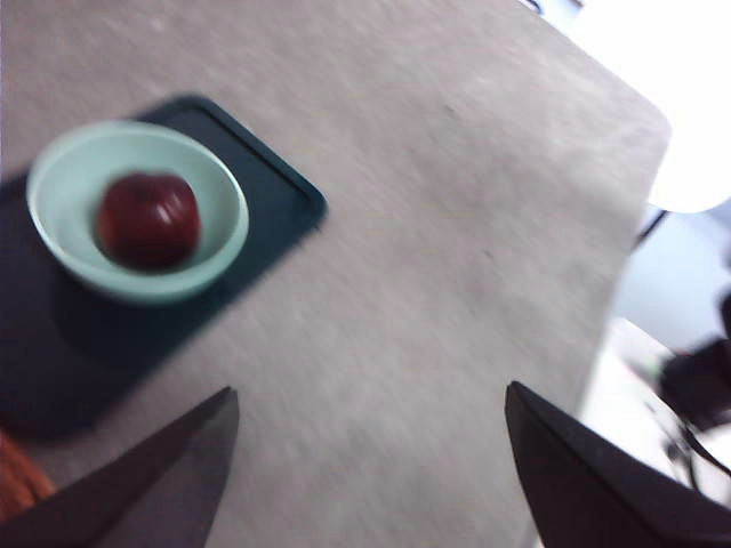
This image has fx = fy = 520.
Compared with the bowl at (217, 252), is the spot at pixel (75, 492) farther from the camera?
no
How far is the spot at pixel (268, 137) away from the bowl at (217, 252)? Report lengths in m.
about 0.167 meters
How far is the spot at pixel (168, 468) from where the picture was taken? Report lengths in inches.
about 3.5 inches
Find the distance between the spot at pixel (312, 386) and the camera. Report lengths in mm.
about 358 millimeters
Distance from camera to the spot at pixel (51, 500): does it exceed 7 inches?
no
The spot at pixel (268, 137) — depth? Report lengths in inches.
about 18.6 inches
